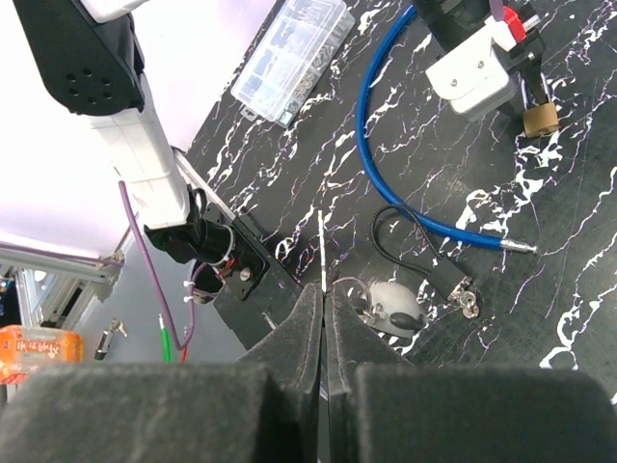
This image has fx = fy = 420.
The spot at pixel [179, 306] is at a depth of 0.707 meters.
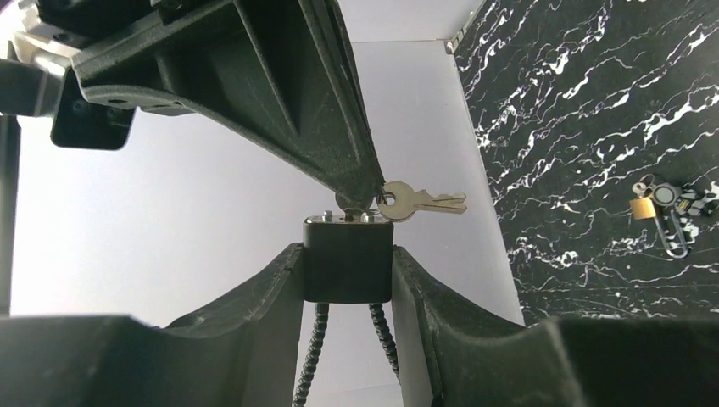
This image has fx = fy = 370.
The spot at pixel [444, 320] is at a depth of 0.073 meters.
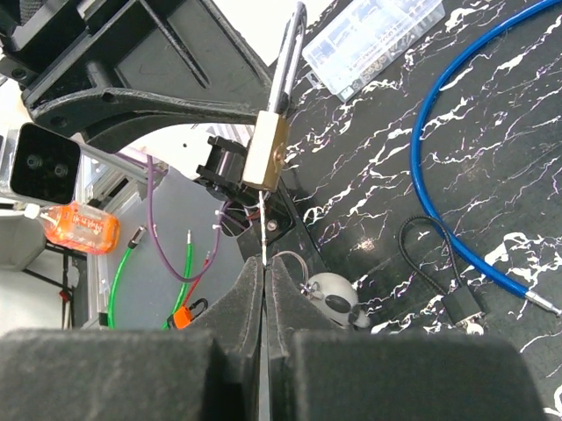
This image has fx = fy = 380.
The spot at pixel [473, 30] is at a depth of 0.535 meters.
